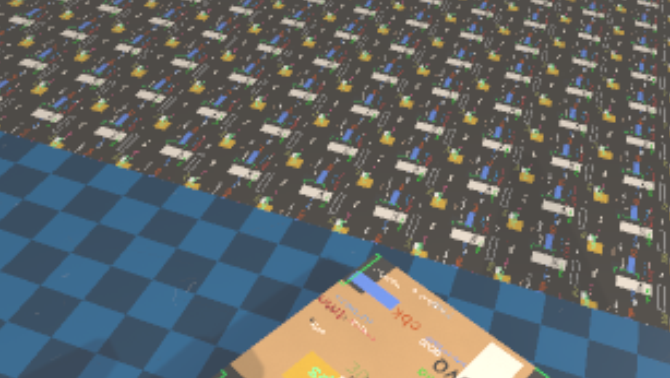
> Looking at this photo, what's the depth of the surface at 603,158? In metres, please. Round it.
around 1.6 metres
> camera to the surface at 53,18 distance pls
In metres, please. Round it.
around 2.0 metres
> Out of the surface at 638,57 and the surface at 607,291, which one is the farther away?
the surface at 638,57
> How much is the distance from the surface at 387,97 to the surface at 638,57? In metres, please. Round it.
around 0.9 metres
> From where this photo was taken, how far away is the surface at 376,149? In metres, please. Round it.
around 1.6 metres
